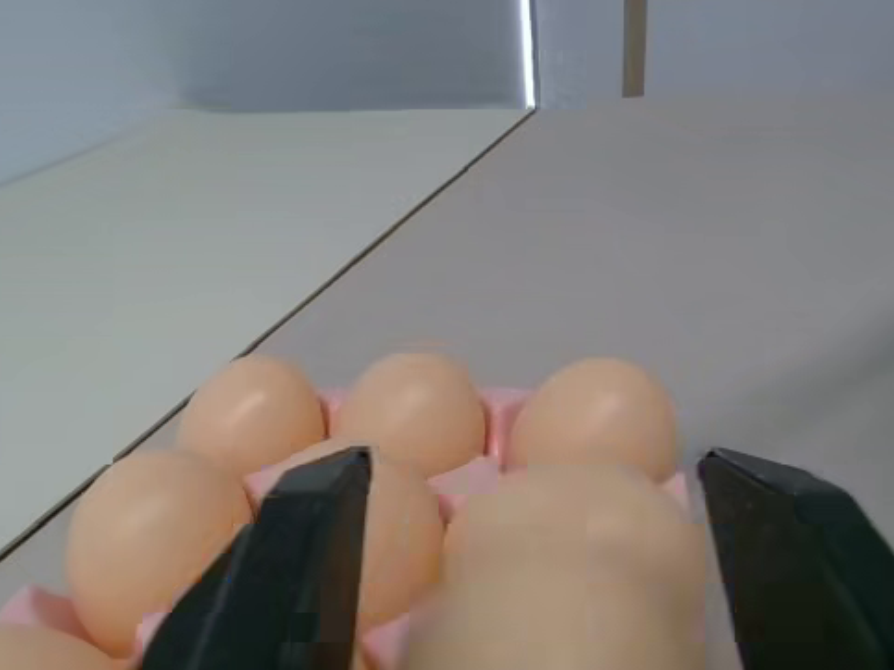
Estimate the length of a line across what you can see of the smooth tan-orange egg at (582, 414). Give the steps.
Physical span ≈ 3.7 cm
Endpoints: (523, 409), (676, 424)
Span in pixels = √((676 - 523)² + (424 - 409)²) = 154 px
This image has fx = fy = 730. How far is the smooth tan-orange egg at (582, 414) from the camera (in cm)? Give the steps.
Distance from the camera = focal length × physical span / span in pixels = 730 × 3.7 / 154 = 17.5 cm
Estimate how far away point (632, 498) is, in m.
0.131
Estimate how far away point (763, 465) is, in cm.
9.4
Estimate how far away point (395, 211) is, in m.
0.417
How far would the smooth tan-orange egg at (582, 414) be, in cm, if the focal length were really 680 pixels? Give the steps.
Distance from the camera = focal length × physical span / span in pixels = 680 × 3.7 / 154 = 16.3 cm
